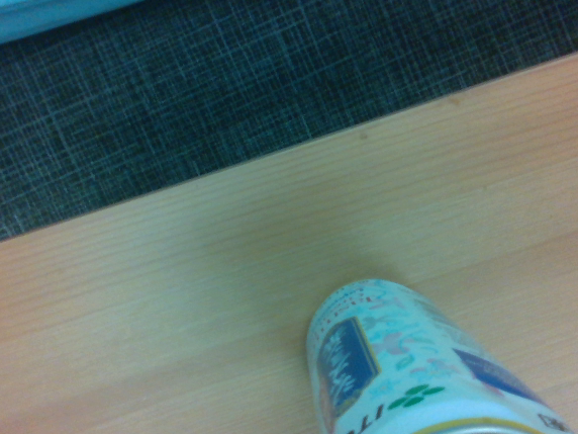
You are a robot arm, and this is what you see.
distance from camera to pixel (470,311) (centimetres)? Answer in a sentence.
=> Seen from the camera, pixel (470,311) lies at a depth of 24.7cm.
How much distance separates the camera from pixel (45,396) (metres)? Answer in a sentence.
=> From where the picture was taken, pixel (45,396) is about 0.245m away.
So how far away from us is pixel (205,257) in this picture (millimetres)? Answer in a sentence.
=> Relative to the camera, pixel (205,257) sits at a depth of 242mm.
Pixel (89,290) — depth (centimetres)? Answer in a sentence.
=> Pixel (89,290) appears at a camera distance of 24.2cm.
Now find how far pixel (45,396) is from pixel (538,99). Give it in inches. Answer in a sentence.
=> Pixel (538,99) and pixel (45,396) are 8.9in apart.
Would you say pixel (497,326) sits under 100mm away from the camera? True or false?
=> false
